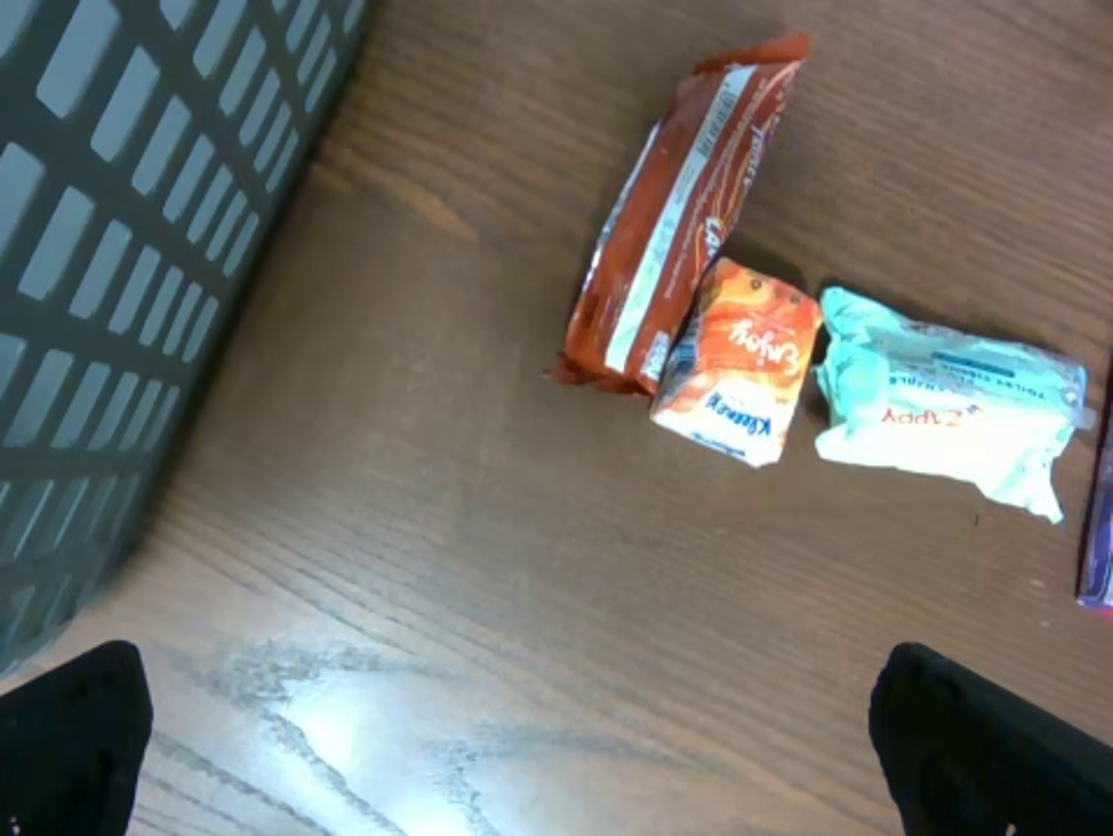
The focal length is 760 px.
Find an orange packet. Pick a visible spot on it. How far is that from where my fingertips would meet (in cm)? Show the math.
Where the fingertips would meet: pixel (498, 687), depth: about 9.5 cm
Orange packet: pixel (741, 357), depth: about 30.5 cm
Forward = object depth - fingertip depth = 30.5 - 9.5 = 21.0 cm
Right of the fingertips: about 9.6 cm
Down from the fingertips: about -5.9 cm
Straight-line distance = sqrt(forward^2 + right^2 + down^2) = sqrt(21.0^2 + 9.6^2 + (-5.9)^2) = 23.8 cm
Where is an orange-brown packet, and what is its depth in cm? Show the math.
Pixel: (678, 206)
Opposite edges: (594, 383), (755, 47)
Apparent size = sqrt((755 - 594)^2 + (383 - 47)^2) = 373 px
Physical size: about 16.0 cm
Depth = focal length * physical size / apparent size = 760 * 16.0 / 373 = 32.6 cm
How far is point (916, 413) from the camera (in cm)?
30.1
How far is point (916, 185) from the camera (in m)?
0.350
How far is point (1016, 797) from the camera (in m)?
0.069
